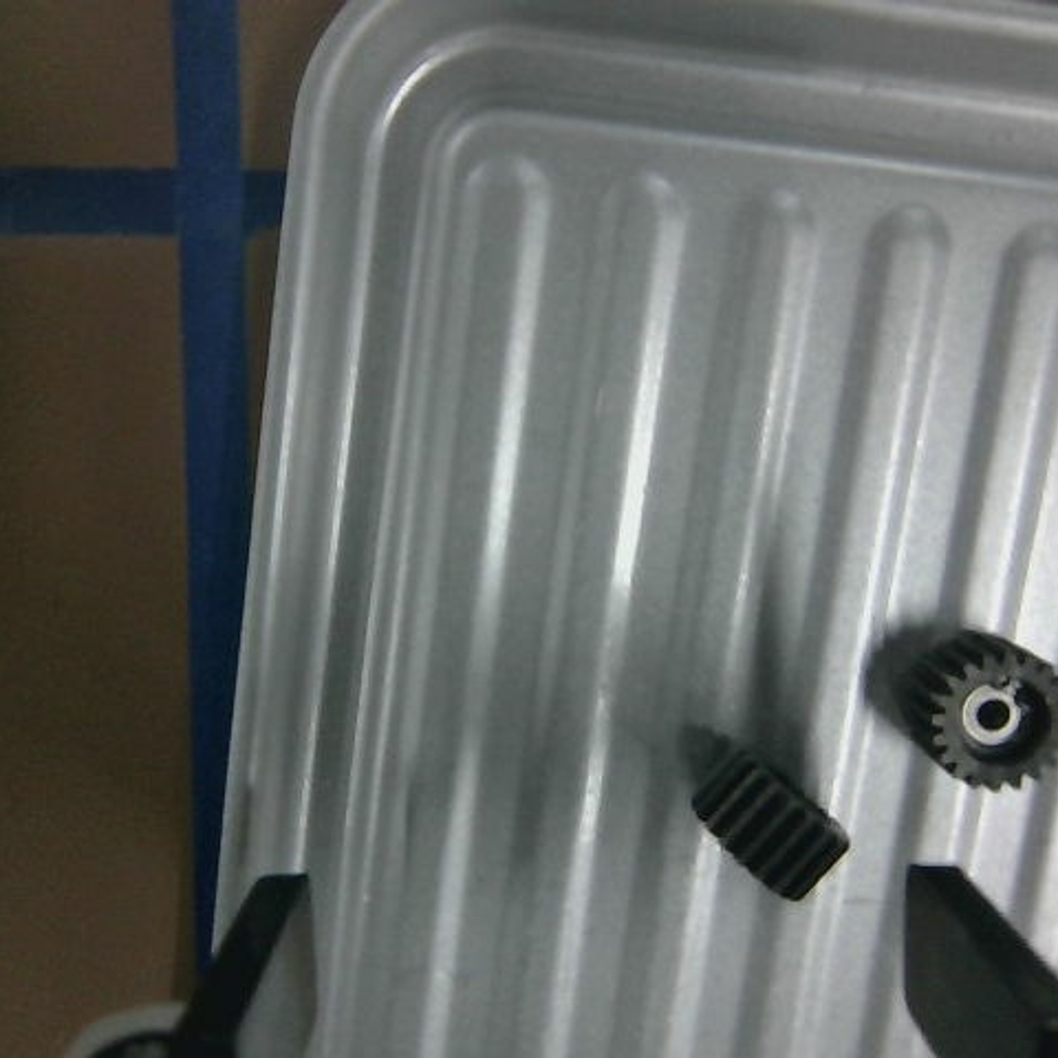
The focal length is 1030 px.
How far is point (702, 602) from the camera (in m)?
0.160
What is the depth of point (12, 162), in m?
0.155
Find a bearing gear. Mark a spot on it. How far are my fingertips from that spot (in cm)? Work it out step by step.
Where the fingertips would meet: pixel (602, 898), depth ≈ 16.0 cm
Bearing gear: pixel (990, 706), depth ≈ 15.3 cm
Ahead = object depth - fingertip depth = 15.3 - 16.0 = -0.7 cm
Right of the fingertips ≈ 5.8 cm
Down from the fingertips ≈ -3.1 cm
Distance = √(ahead² + right² + down²) = √((-0.7)² + 5.8² + (-3.1)²) = 6.6 cm
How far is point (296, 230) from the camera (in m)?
0.145
